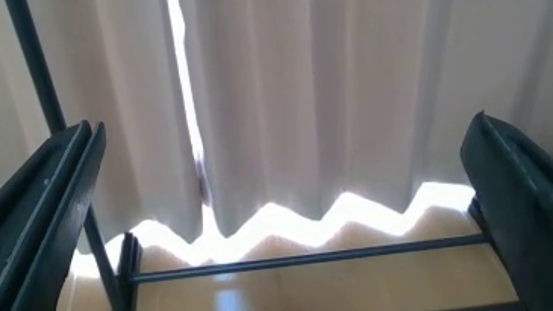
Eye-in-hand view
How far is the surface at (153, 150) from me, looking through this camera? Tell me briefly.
Looks like 908 millimetres.
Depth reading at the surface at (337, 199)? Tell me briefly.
1054 millimetres, roughly.
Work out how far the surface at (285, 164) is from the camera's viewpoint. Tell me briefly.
I'd say 969 millimetres.
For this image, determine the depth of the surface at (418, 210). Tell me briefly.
Roughly 1068 millimetres.
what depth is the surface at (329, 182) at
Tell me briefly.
The camera is 1009 millimetres from the surface at (329, 182).
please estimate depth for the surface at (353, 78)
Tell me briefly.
The depth is 888 millimetres.
